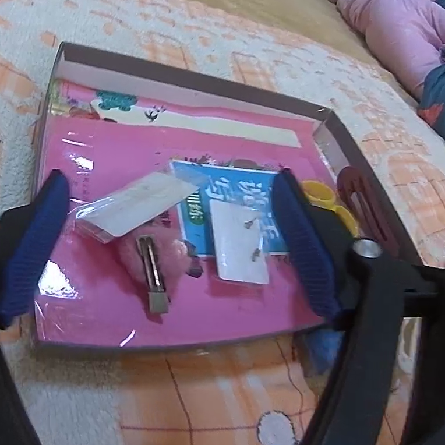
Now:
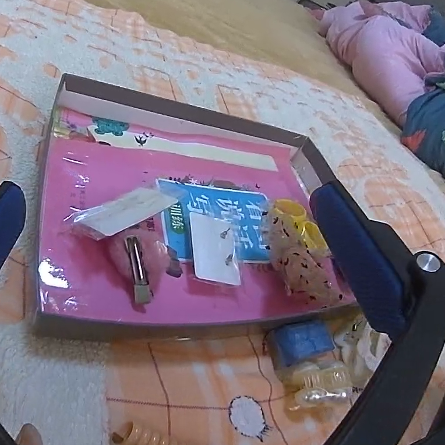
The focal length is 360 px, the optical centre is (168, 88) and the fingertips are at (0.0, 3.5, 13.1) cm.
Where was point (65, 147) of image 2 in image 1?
[65, 126]
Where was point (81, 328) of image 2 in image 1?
[85, 350]
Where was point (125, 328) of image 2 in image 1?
[135, 348]
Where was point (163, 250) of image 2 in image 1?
[182, 250]
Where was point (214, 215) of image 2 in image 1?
[236, 201]
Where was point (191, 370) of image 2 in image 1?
[216, 386]
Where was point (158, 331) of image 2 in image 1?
[174, 348]
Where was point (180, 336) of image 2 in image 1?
[200, 349]
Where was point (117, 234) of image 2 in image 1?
[128, 234]
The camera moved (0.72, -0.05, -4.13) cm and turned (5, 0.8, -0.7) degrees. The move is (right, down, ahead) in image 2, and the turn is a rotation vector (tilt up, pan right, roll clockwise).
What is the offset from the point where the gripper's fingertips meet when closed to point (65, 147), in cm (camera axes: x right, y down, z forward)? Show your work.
In image 1: (65, 126)
Lens distortion: too large to triangulate
Estimated depth ~ 29.6 cm
Right of the camera ~ -8.8 cm
Down from the camera ~ 5.0 cm
Offset = (right, down, depth) - fingertips = (-8.8, 5.0, 29.6) - (0.0, 3.5, 13.1) = (-8.8, 1.5, 16.5) cm
Between the fingers? no
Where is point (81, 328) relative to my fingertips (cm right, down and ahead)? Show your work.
In image 1: (85, 350)
Lens distortion: too large to triangulate
Estimated depth ~ 15.2 cm
Right of the camera ~ -4.5 cm
Down from the camera ~ 12.5 cm
Offset = (right, down, depth) - fingertips = (-4.5, 12.5, 15.2) - (0.0, 3.5, 13.1) = (-4.5, 9.0, 2.1) cm
Between the fingers? no
